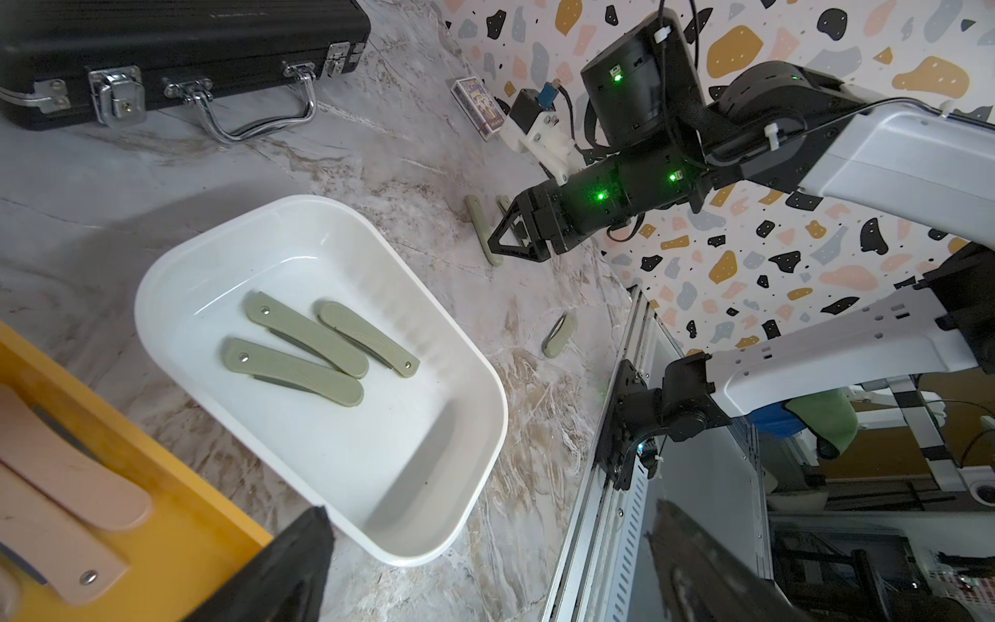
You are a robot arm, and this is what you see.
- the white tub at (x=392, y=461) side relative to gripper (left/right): left
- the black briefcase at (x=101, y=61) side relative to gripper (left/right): left
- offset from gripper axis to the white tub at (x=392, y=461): left 8.4 cm, down 14.0 cm
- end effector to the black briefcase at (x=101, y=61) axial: 19.4 cm
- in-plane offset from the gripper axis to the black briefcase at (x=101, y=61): left 23.6 cm, up 12.5 cm
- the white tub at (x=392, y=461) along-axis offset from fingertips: 15.0 cm
